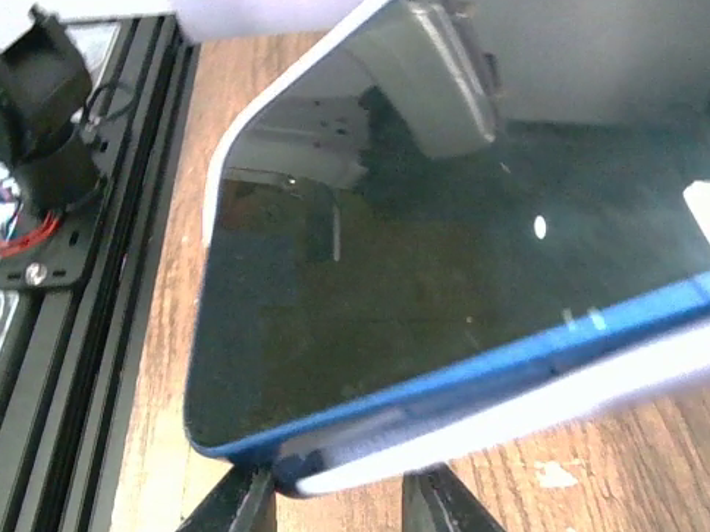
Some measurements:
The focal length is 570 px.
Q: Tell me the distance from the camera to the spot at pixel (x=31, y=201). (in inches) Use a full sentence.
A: The spot at pixel (x=31, y=201) appears at a camera distance of 17.5 in.
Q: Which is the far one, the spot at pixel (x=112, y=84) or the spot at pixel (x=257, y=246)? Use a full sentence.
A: Looking at the spot at pixel (x=112, y=84) and the spot at pixel (x=257, y=246), the one further back is the spot at pixel (x=112, y=84).
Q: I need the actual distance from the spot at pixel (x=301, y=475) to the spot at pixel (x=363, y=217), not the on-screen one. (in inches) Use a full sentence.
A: The vector from the spot at pixel (x=301, y=475) to the spot at pixel (x=363, y=217) has a length of 1.5 in.
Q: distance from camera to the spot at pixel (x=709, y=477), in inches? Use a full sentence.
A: Relative to the camera, the spot at pixel (x=709, y=477) sits at a depth of 12.7 in.
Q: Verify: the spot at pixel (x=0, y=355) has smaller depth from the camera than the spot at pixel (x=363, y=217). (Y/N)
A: N
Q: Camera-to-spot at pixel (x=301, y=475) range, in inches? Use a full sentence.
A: The camera is separated from the spot at pixel (x=301, y=475) by 3.2 in.
